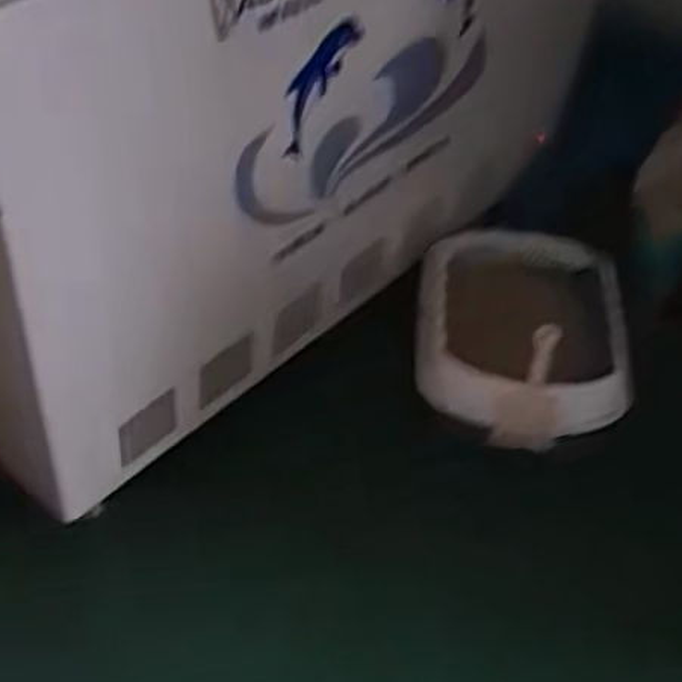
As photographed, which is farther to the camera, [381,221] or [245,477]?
[381,221]

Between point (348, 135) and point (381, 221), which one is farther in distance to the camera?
point (381, 221)

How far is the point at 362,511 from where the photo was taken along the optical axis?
4.885 ft

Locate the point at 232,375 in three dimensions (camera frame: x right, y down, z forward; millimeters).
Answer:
(-176, 56, 1526)

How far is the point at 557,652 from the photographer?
142.2 cm

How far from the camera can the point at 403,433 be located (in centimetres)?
154.4

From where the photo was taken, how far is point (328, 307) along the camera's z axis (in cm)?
163.0

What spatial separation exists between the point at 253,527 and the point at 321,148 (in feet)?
1.863

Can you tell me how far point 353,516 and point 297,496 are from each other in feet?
0.294

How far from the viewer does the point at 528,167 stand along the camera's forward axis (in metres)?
2.032

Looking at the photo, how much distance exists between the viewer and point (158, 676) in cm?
133.7

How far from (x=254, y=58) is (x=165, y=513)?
2.231 ft

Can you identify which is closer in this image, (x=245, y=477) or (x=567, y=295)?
(x=245, y=477)

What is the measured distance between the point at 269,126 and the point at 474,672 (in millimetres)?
802

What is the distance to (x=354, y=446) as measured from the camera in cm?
153.1

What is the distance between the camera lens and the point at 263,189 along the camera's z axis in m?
1.359

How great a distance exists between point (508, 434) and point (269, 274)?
0.447m

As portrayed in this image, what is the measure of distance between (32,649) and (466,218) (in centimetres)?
110.2

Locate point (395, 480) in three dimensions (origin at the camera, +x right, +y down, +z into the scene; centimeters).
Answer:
(8.0, 21.6, 152.0)

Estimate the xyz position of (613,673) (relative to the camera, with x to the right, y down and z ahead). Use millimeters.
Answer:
(378, 471, 1424)

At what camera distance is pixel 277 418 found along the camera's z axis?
5.042ft
